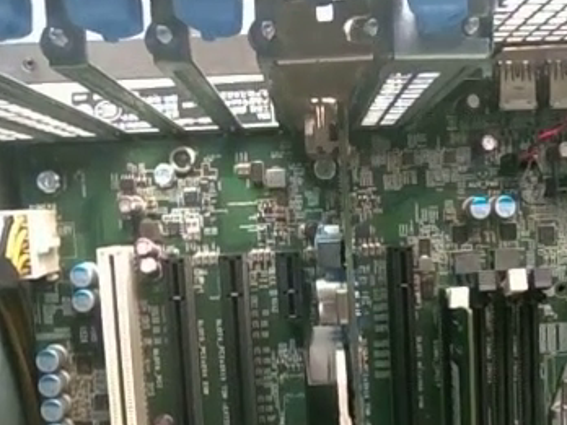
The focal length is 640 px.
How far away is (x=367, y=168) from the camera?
239 millimetres

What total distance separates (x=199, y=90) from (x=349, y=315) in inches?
2.79

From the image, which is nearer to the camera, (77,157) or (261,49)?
(261,49)

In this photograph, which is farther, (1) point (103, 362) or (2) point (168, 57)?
(1) point (103, 362)

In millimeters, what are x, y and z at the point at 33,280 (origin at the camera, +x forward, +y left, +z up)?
(243, 90, -25)

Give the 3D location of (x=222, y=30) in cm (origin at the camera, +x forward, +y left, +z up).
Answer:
(12.6, 1.1, 3.4)

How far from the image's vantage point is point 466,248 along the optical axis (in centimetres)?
23.7

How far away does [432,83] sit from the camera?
0.514ft

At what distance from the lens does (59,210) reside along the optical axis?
0.243 m

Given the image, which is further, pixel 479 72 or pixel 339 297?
pixel 479 72

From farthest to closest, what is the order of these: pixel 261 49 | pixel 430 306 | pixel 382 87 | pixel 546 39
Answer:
pixel 430 306
pixel 546 39
pixel 382 87
pixel 261 49

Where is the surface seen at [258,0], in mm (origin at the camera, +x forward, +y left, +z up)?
(130, 5, 41)

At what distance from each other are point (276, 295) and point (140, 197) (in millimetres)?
61

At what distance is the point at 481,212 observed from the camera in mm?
228

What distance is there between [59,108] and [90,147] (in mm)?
61

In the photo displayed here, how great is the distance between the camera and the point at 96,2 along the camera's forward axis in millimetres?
120

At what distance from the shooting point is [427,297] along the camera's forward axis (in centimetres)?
23.7

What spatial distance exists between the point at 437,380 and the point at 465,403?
0.014 metres

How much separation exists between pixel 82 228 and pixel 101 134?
37 mm

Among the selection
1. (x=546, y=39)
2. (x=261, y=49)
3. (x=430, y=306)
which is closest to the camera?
(x=261, y=49)

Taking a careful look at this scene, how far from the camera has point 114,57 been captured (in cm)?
13.8

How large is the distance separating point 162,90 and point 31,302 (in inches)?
4.24

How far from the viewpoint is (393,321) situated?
0.236 m
